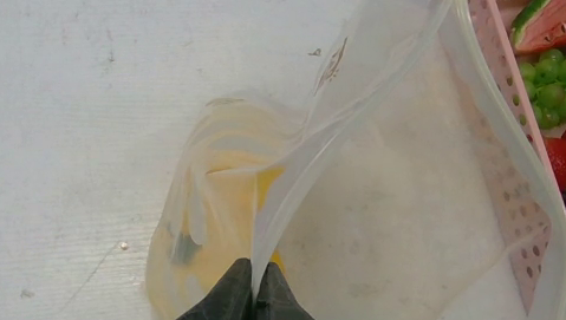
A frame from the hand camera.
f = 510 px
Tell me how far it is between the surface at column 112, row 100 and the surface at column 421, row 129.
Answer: about 0.242m
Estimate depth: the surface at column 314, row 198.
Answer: about 0.389m
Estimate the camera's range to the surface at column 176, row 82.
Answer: about 0.400m
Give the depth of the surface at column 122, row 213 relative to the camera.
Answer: about 0.365m
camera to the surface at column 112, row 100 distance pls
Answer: about 0.389m
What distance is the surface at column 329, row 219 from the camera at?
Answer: about 0.386m
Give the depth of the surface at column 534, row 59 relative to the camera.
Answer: about 0.435m
